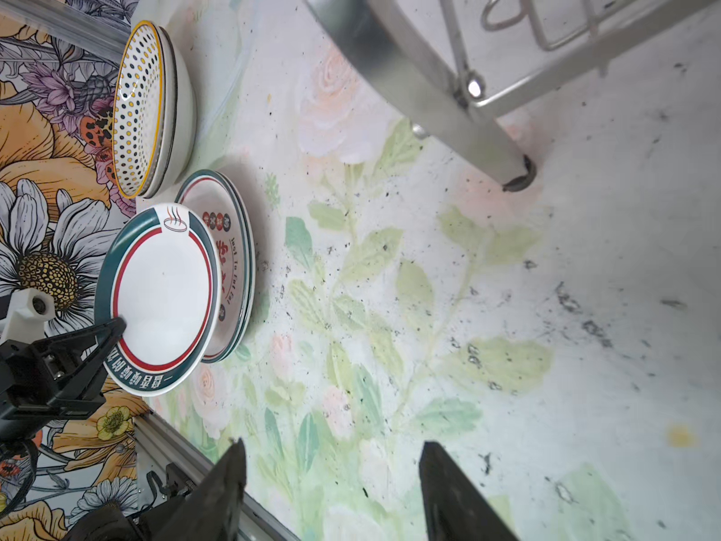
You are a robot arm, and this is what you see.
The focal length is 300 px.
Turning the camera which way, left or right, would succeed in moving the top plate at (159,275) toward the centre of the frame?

Left.

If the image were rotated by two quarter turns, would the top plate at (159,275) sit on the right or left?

Right.

